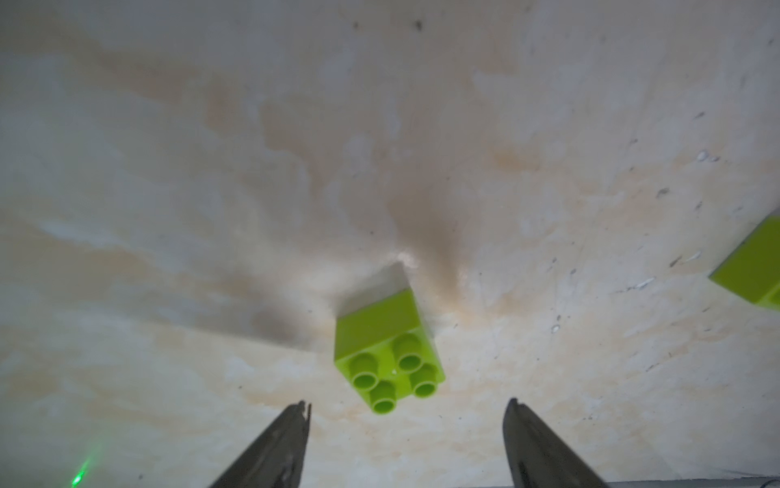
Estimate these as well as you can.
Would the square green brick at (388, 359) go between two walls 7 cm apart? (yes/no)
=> yes
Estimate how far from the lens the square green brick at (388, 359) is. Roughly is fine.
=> Estimated at 9 cm.
